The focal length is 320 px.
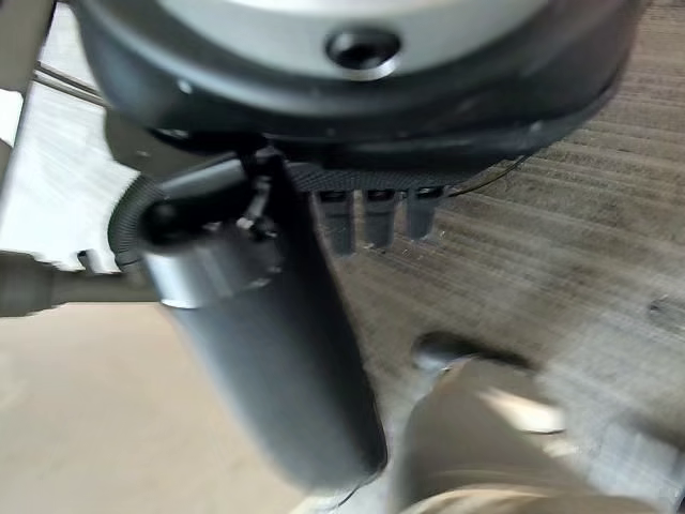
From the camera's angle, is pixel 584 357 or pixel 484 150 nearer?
pixel 484 150

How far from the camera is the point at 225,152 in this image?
61 mm

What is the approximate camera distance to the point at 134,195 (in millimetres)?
67

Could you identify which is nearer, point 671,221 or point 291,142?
point 291,142

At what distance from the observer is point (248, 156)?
62 millimetres

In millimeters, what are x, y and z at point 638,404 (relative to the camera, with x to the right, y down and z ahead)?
(466, 214, 501)

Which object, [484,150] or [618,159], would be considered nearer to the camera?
[484,150]

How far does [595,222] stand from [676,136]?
0.168m

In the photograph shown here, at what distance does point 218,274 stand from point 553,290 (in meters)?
0.638

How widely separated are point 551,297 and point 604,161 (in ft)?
0.799

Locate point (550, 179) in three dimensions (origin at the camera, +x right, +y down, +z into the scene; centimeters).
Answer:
(37.4, -15.9, 57.7)

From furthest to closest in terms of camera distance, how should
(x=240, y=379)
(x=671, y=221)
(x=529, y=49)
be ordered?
(x=671, y=221)
(x=240, y=379)
(x=529, y=49)

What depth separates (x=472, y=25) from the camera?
4.4 centimetres

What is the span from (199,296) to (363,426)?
0.224 feet

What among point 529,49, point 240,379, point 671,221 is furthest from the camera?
point 671,221

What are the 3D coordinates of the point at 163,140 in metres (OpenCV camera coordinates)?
(-0.034, -0.024, 0.060)

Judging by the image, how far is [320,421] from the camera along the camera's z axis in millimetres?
93

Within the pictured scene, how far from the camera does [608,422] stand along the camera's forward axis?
0.519m

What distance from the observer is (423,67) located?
47 millimetres

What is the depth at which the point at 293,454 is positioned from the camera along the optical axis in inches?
3.83

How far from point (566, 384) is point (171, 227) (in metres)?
0.672

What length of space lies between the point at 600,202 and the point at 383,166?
63.9 centimetres

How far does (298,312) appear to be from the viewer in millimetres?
76
